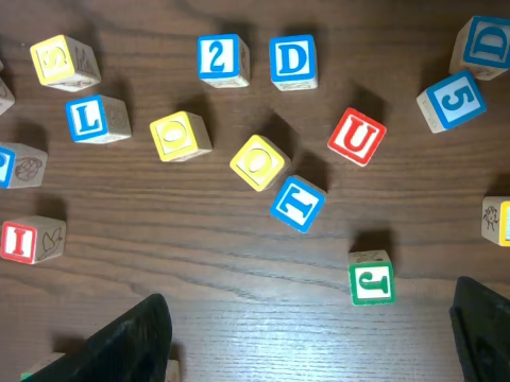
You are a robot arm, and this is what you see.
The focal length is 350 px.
Query: Someone wants to drag the yellow cube located at (259, 162) to the red-faced cube located at (359, 133). Do they drag it right or left in the picture?
Result: Right
Query: When the green-faced cube located at (371, 270) is moved to the yellow cube located at (259, 162), does it go right or left in the photo?
Result: Left
Query: Tell me whether the yellow cube located at (259, 162) needs to go down or up in the image to reach the green-faced cube located at (371, 270).
Result: Down
Query: fingertips past the yellow cube located at (259, 162) after moving the gripper 10 cm forward? Reply YES or NO.
Result: NO
Query: Which direction in the image, down or up, should the red-faced cube located at (359, 133) be moved toward the green-faced cube located at (371, 270)?
Result: Down
